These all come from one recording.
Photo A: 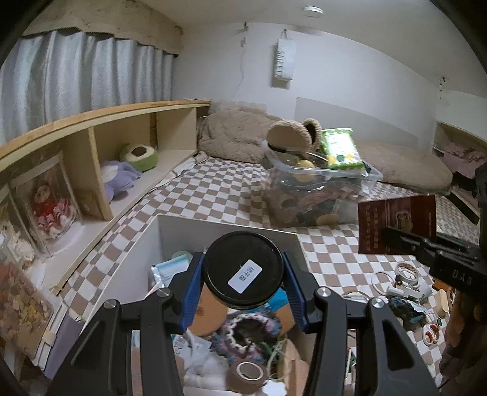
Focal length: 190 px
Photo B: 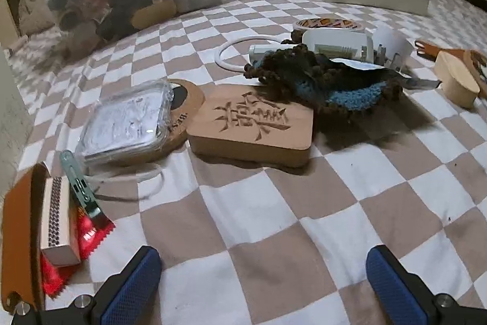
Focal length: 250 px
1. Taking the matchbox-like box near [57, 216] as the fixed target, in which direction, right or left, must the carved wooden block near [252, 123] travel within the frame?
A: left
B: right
A
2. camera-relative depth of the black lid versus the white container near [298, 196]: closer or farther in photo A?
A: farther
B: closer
B
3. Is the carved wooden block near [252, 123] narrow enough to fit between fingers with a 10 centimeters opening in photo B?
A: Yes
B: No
A
